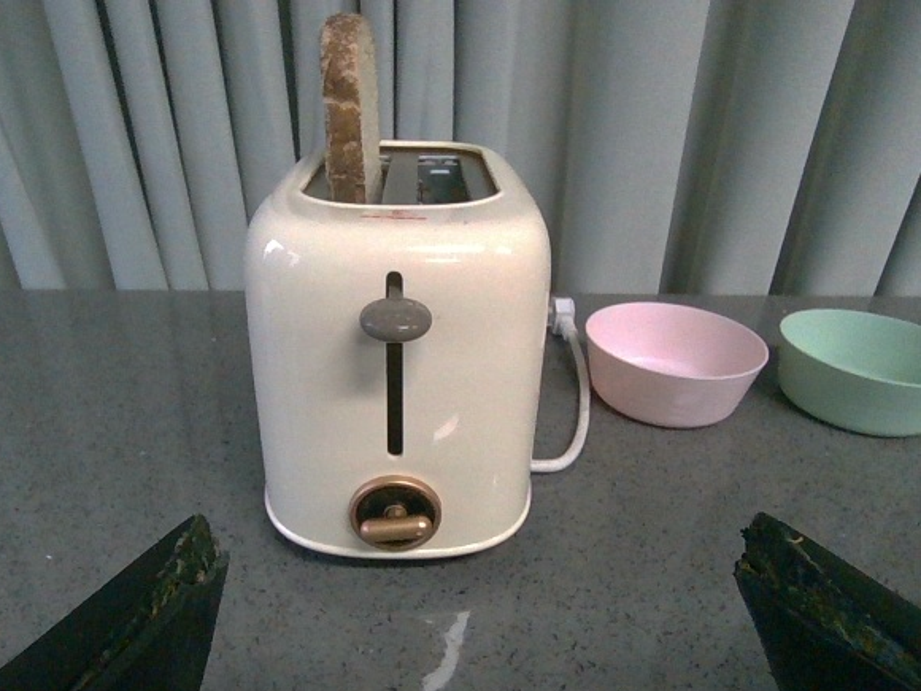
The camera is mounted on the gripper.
> How far forward of the tool tip is the green bowl at (863, 401), along the tool axis (metres)? Format: JSON
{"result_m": 0.255}
> The toaster: how far in front of the fingers, along the direction the hand points (metres)? Format: JSON
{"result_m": 0.116}
> Would the hand remain short of the bread slice following a 0.1 meters forward move along its axis? Format: JSON
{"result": true}
> Where does the bread slice lie vertically with respect to the gripper's line of approach, according to the wrist camera (metres)? Format: JSON Positive means up.
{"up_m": 0.052}
> If I'm looking through this camera, how far away is the pink bowl at (655, 374) (metres)? Format: JSON
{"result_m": 0.381}
> Does the direction the gripper faces take it within 0.042 meters of the toaster? Format: JSON
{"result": true}
